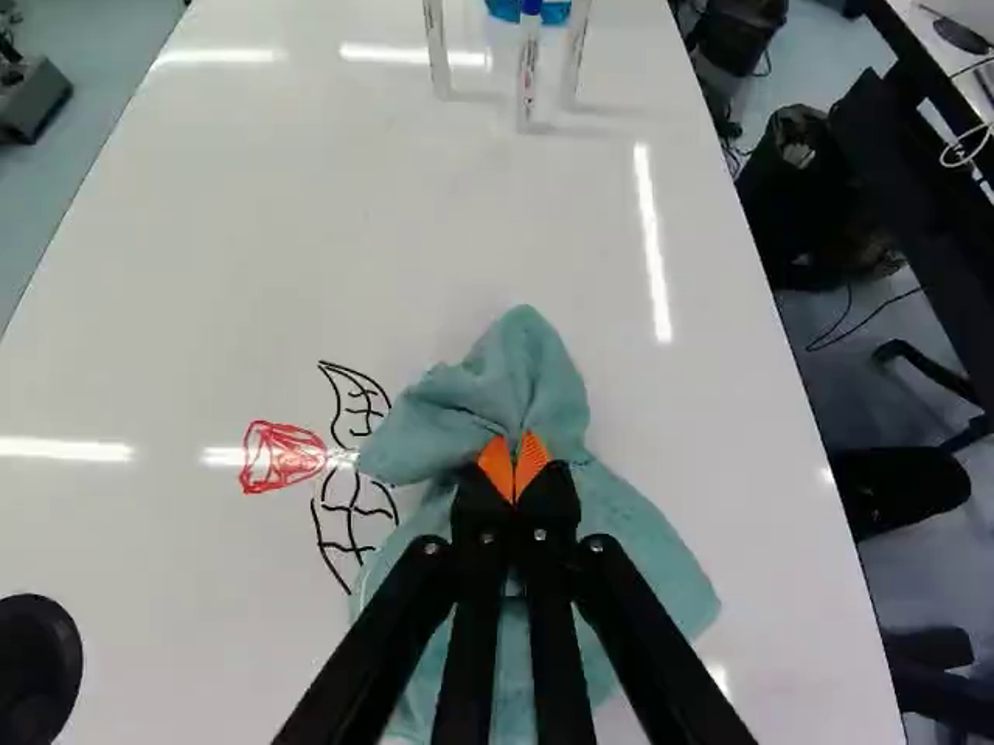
[request] Placing a thin print of this photo face down on a lightbox and looking down through the paper, which side would the smaller red scribble located at column 284, row 453 appear on: left or right?
[reply] right
[request] On which side should I place a label so it sits over the smaller red scribble located at column 284, row 453, right or left?
[reply] left
